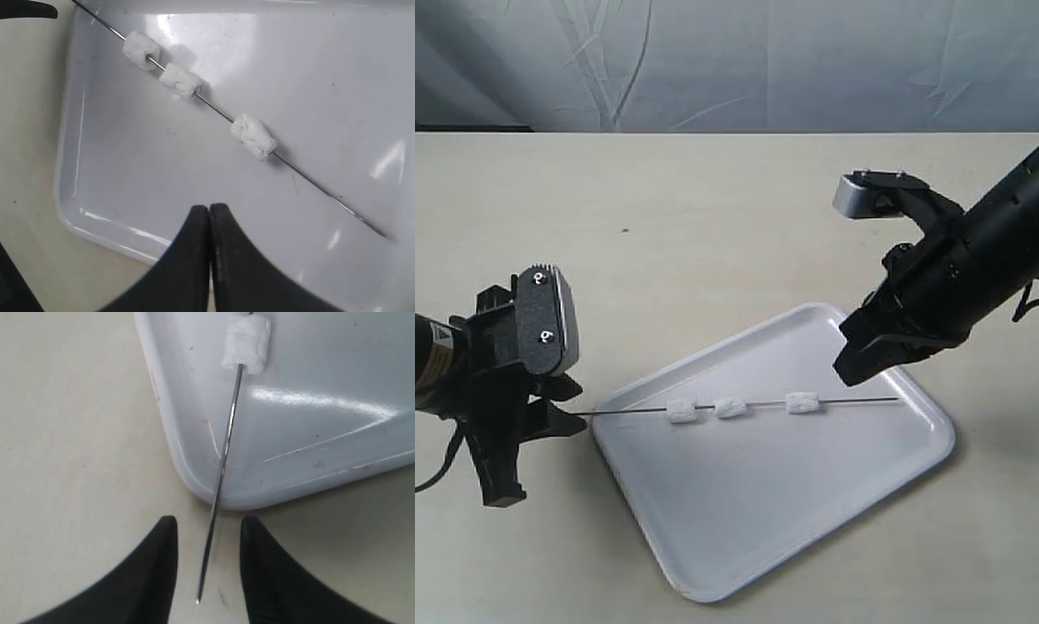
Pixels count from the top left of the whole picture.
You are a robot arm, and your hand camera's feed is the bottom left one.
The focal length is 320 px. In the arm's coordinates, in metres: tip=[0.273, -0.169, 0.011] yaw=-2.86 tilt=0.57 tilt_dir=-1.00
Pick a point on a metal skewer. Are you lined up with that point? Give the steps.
Metal skewer: pixel (224, 458)
Going straight down, the gripper lands at: (219, 534)
Offset right in the picture ≈ 0.002 m
Offset up in the picture ≈ 0.035 m
Picture right, in the arm's axes = (cos(yaw), sin(yaw)) = (cos(-2.86), sin(-2.86)) = (-0.961, -0.278)
Picture up, in the arm's axes = (-sin(yaw), cos(yaw)) = (0.278, -0.961)
Move = offset right · picture right + offset up · picture up = 0.002 · (-0.961, -0.278) + 0.035 · (0.278, -0.961) = (0.008, -0.034) m
Goal = tip + move = (0.273, -0.169) + (0.008, -0.034) = (0.281, -0.203) m
Distance to move = √(0.008² + (-0.034)²) = 0.035 m
Lined up (within 0.02 m)? 0.035 ≥ 0.02, so no
